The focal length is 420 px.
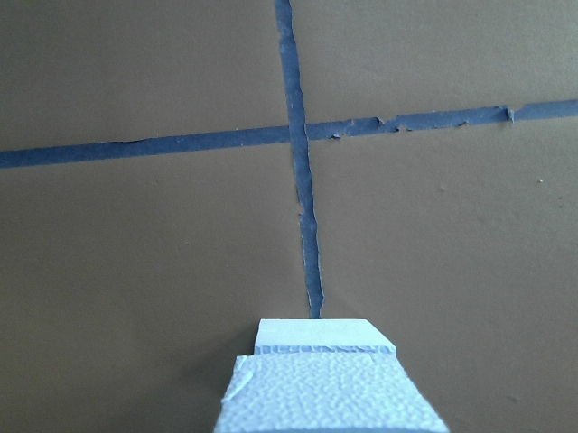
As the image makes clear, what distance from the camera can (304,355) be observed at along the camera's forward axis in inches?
6.30

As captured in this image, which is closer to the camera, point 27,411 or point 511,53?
point 27,411

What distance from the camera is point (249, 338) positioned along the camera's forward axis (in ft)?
0.779

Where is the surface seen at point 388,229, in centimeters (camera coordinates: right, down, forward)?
(5.8, 0.6, 24.5)

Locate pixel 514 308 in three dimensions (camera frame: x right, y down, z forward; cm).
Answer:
(13.1, 5.2, 24.5)

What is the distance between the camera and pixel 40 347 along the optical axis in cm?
23.3

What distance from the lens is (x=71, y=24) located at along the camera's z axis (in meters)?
0.244

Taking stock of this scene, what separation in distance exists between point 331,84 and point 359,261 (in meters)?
0.105

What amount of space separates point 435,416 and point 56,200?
0.723 feet

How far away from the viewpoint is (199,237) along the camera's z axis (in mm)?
240

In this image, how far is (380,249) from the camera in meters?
0.244

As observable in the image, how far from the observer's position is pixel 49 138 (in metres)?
0.239

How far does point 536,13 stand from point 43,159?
1.004 feet

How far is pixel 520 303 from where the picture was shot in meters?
0.245

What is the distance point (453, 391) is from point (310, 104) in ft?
0.609

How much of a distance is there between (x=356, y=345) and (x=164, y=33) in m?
0.203

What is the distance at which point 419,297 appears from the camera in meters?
0.243

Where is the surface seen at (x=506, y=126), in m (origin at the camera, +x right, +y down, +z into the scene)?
(0.130, -0.055, 0.251)

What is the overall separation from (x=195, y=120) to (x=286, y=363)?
0.153 meters
